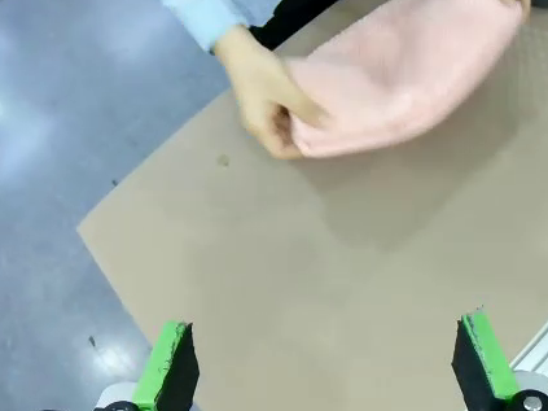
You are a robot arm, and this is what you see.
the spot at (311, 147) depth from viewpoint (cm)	54
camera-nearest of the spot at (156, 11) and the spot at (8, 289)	spot at (8, 289)
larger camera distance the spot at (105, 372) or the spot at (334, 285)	spot at (105, 372)
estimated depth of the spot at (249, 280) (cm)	64
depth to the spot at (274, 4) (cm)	70
